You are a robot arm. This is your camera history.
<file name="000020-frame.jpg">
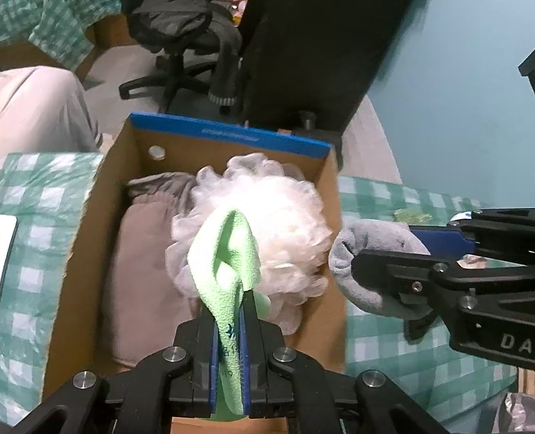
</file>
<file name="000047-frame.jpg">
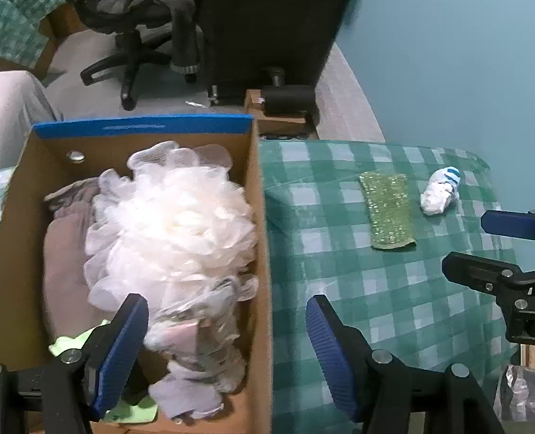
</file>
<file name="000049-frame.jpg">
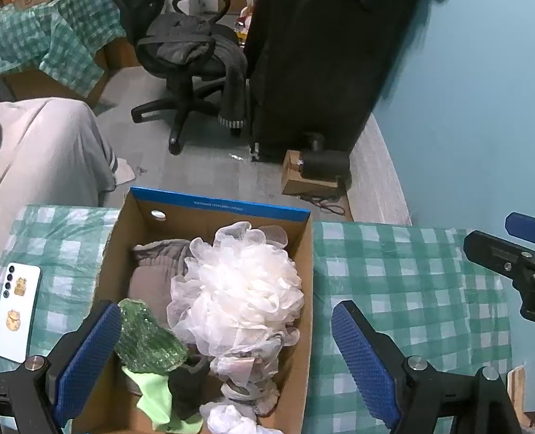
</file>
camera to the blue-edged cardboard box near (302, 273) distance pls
33.7 cm

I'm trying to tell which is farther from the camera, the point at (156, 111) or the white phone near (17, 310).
the point at (156, 111)

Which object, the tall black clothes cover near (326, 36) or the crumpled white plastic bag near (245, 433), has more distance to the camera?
the tall black clothes cover

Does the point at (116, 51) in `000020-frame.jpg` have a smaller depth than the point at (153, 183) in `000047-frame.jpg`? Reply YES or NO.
NO

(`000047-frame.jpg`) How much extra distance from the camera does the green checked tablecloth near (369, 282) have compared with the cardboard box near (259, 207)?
10.7 cm

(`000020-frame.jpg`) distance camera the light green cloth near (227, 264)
12.4 cm

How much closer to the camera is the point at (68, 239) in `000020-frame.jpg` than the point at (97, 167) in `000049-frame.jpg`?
77.7 cm

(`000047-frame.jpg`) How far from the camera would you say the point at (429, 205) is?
36.2 cm

